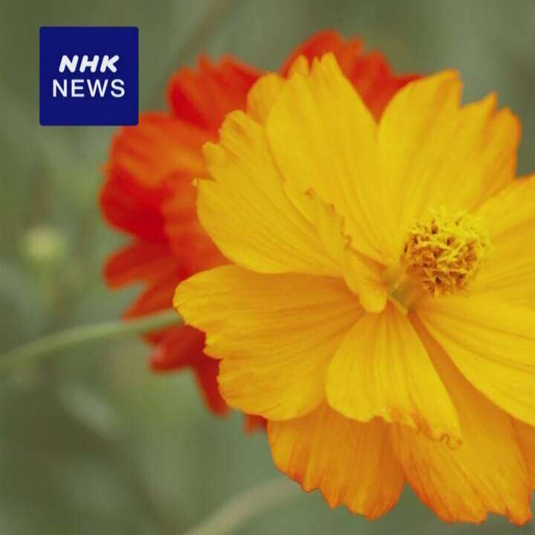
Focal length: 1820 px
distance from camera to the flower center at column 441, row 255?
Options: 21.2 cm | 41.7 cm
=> 21.2 cm
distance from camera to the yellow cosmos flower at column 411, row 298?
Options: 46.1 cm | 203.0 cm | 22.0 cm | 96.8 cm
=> 22.0 cm
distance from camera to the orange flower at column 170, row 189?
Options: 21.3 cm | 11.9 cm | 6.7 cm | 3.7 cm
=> 21.3 cm
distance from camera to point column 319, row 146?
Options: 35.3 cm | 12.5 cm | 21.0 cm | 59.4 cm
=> 21.0 cm
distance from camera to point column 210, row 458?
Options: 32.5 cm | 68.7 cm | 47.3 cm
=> 32.5 cm
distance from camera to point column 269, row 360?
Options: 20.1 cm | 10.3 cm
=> 20.1 cm
